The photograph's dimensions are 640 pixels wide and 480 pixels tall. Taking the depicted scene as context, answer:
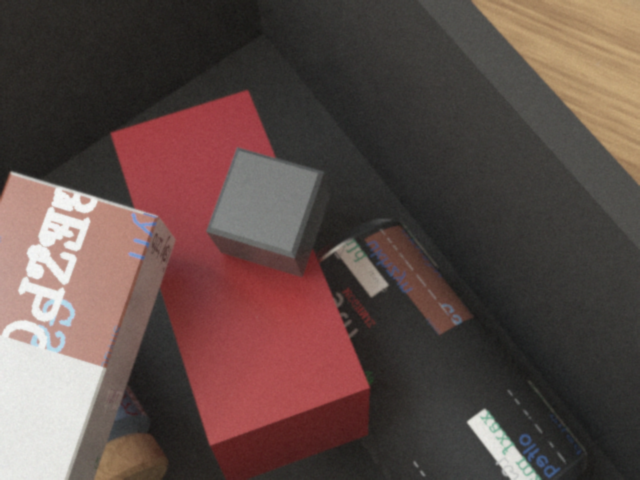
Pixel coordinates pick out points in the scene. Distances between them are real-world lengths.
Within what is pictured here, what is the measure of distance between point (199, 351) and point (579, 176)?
127 millimetres

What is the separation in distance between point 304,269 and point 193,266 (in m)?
0.037

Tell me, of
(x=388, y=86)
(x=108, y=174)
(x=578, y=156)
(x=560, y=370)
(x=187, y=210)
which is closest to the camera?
(x=578, y=156)

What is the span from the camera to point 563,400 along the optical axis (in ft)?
1.334

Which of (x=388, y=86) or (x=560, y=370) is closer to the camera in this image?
(x=388, y=86)

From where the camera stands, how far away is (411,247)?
1.244ft

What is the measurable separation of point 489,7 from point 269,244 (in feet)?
0.785

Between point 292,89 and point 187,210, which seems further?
point 292,89

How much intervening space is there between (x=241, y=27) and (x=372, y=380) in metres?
0.191

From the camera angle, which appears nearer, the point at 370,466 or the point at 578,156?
the point at 578,156

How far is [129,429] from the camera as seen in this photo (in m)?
0.368

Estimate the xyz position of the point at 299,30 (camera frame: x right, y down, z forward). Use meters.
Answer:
(-0.009, -0.089, 0.416)

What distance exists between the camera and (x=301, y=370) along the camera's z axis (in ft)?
0.988

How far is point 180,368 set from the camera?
423 millimetres

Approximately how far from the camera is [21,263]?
0.896ft

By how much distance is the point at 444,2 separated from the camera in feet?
0.931

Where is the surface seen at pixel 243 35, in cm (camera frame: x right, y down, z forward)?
(-3.6, -9.8, 46.5)

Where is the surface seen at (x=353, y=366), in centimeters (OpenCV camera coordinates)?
(1.0, 3.9, 30.1)

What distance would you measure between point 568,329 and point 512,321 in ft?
0.185

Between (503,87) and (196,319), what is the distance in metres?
0.119

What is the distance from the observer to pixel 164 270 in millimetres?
307

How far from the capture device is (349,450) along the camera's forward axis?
408 mm

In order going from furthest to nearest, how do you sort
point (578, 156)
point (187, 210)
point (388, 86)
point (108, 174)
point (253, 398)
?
1. point (108, 174)
2. point (388, 86)
3. point (187, 210)
4. point (253, 398)
5. point (578, 156)
